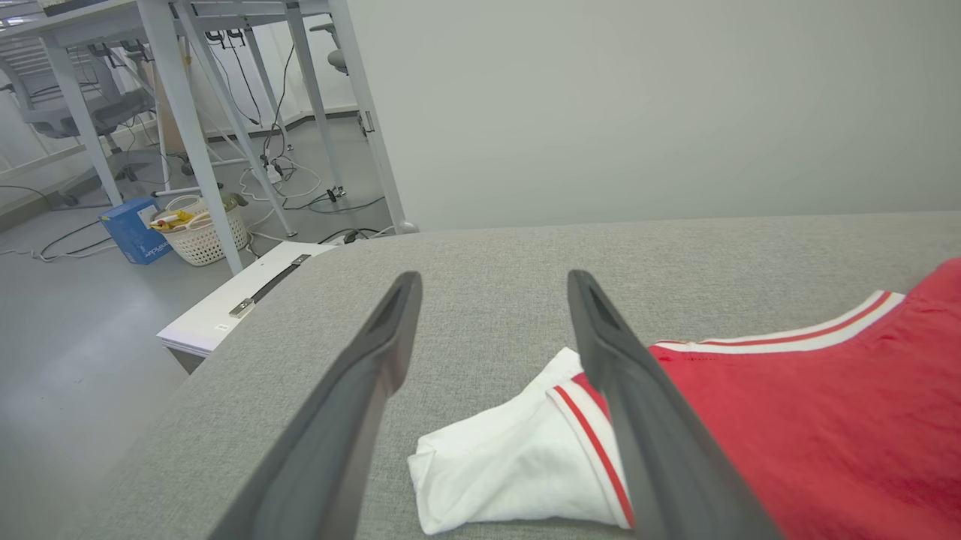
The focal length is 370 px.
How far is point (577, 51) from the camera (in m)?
0.504
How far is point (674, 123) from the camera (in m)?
0.533
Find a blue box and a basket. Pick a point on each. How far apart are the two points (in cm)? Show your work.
Blue box: at (131, 229), depth ≈ 122.7 cm
Basket: at (198, 232), depth ≈ 114.5 cm
Gap in the image plane ≈ 31.7 cm
Depth gap = 122.7 − 114.5 = 8.2 cm
Total distance = √(gap in the image plane² + depth gap²) = √(31.7² + 8.2²) = 32.7 cm
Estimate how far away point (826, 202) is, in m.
0.554
